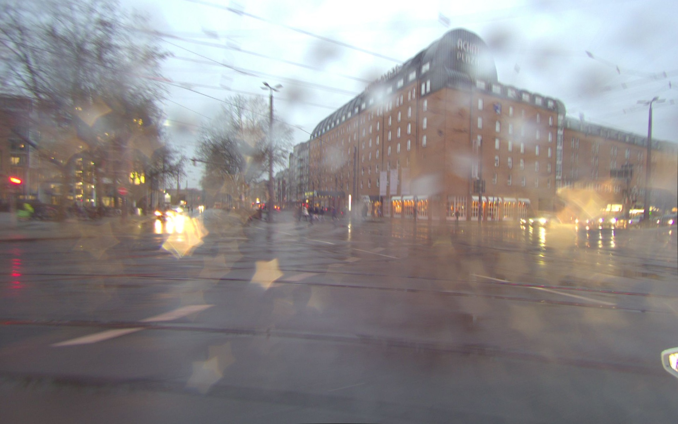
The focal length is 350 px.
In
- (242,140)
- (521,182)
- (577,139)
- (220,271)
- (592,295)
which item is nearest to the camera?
(592,295)

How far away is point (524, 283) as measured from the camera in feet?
24.7

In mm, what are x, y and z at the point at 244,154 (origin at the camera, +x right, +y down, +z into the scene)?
(-16015, -9475, 57365)

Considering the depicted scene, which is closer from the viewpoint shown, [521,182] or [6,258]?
[6,258]

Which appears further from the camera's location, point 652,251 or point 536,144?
point 536,144

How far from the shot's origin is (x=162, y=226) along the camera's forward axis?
3659 centimetres

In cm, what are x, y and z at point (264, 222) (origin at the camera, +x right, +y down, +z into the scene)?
(-752, 71, 3397)

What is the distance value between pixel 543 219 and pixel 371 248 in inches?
1336

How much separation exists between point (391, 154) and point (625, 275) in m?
58.1

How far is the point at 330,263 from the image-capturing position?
9.65 metres

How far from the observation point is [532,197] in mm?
63238

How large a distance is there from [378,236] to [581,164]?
54.0m

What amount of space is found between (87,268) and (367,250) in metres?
8.34

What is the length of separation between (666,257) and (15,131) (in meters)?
40.4

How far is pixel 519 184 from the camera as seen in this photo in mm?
61111

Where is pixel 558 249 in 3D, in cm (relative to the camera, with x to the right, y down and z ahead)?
(875, 134, 1399)

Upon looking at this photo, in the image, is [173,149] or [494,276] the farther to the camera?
[173,149]

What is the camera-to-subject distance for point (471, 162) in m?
54.2

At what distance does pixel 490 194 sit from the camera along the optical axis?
57.2 m

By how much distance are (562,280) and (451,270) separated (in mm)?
2452

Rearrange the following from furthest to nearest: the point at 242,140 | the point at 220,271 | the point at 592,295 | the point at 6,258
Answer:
the point at 242,140, the point at 6,258, the point at 220,271, the point at 592,295

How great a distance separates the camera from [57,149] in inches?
1097

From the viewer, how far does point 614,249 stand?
113 ft
